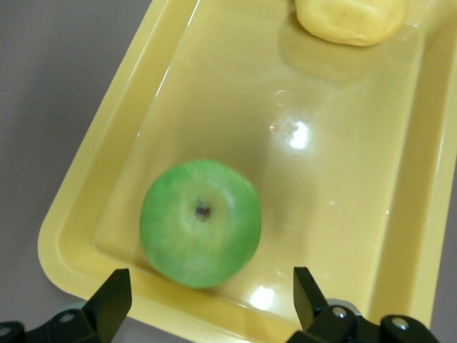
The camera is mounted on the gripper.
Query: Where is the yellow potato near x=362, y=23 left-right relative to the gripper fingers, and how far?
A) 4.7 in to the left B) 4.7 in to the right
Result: B
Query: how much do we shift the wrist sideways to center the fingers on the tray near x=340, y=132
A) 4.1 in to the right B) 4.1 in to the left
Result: A
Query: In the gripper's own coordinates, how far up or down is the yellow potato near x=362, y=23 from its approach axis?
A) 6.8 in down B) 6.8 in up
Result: B
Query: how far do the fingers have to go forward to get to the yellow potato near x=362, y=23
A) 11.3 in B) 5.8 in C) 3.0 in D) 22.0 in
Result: C
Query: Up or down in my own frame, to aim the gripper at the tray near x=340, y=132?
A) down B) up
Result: B
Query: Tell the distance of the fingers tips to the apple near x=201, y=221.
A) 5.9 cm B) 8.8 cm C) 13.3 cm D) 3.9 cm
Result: D
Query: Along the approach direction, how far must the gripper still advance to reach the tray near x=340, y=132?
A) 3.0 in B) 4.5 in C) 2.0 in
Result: A
